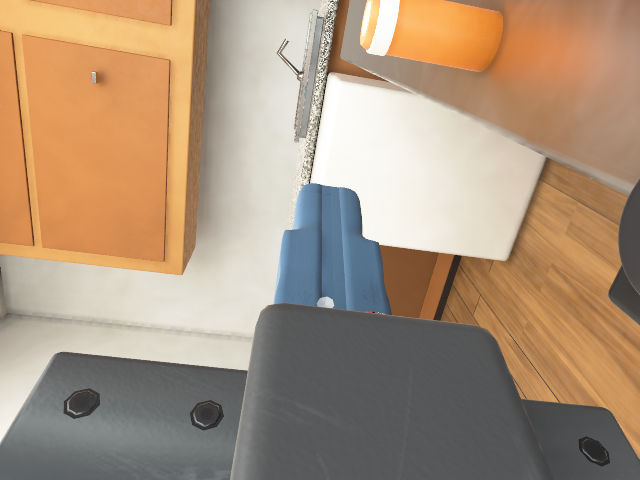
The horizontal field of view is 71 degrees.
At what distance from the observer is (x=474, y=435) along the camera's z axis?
0.147ft

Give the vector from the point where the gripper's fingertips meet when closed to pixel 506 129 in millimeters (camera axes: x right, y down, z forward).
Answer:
(103, -54, 90)

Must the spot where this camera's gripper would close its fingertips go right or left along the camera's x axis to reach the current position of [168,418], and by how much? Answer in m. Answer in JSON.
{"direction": "left", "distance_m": 0.023}

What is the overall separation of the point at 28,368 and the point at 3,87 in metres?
1.632

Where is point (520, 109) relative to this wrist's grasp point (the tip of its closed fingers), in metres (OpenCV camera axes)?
(0.105, -0.062, 0.078)

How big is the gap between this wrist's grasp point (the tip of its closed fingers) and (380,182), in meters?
1.568

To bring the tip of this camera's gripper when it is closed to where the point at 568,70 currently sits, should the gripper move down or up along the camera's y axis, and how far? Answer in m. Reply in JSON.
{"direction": "up", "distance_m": 0.069}

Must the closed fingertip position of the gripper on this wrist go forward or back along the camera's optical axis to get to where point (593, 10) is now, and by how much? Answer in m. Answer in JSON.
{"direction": "forward", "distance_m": 0.030}

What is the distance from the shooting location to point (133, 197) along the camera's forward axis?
226.9cm

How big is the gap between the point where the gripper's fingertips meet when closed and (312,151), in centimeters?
184.6

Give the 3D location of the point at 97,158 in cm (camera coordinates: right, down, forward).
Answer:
(-108.7, -39.8, 217.7)

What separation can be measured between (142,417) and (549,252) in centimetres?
177.8

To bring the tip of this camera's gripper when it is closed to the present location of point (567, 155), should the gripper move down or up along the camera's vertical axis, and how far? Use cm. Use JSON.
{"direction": "up", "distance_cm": 2.9}

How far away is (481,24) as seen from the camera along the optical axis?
26.5 centimetres

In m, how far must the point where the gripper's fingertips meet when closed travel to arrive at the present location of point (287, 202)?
2.730

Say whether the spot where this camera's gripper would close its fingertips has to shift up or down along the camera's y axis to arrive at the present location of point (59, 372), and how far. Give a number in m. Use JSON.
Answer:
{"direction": "down", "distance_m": 0.027}

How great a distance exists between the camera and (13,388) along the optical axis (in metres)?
2.522

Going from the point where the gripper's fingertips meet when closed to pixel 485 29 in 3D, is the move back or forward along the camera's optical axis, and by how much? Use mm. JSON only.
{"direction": "forward", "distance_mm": 108}

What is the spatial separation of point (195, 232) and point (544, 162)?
194.2 centimetres

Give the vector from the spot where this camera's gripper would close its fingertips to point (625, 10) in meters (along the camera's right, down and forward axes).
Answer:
(0.115, -0.080, 0.012)
